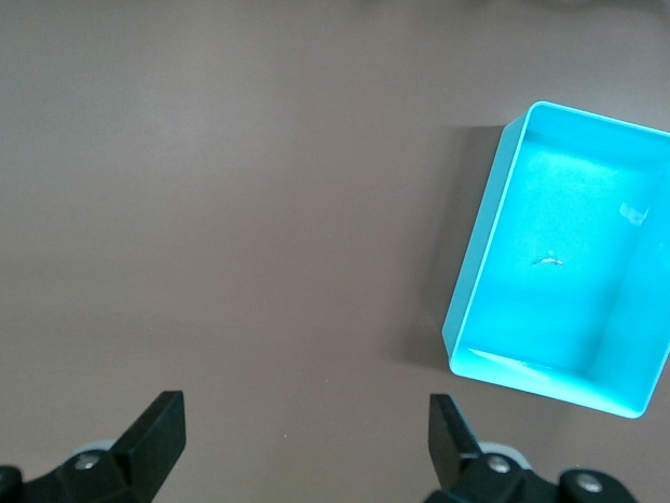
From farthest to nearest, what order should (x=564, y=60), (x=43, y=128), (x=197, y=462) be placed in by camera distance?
(x=197, y=462), (x=43, y=128), (x=564, y=60)

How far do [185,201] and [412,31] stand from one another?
373 millimetres

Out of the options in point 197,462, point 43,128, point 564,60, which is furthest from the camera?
point 197,462

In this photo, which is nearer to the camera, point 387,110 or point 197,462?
point 387,110

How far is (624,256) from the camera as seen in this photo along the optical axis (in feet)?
1.836

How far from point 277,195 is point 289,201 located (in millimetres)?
18

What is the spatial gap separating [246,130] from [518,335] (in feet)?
1.542

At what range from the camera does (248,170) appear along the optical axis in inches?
22.21

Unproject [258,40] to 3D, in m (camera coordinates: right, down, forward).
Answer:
(-0.099, -0.272, 0.535)

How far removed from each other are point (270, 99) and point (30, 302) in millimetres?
458

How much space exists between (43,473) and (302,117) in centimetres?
68.2

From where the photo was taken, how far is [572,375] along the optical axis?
0.581 metres

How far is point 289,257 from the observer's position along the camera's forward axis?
1.909ft

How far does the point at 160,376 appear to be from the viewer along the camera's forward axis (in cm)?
62.2

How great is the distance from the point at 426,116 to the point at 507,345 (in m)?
0.338

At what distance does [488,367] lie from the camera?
1.746 ft

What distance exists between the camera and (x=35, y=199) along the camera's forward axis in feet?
1.916

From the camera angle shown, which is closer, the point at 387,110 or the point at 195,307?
the point at 387,110

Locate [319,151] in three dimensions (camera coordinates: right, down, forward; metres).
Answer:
(-0.020, -0.133, 0.555)

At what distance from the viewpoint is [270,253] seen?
0.582m

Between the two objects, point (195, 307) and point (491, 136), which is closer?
point (491, 136)

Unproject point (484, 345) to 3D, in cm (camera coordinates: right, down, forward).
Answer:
(21.3, 13.4, 59.0)

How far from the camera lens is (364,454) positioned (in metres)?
0.630
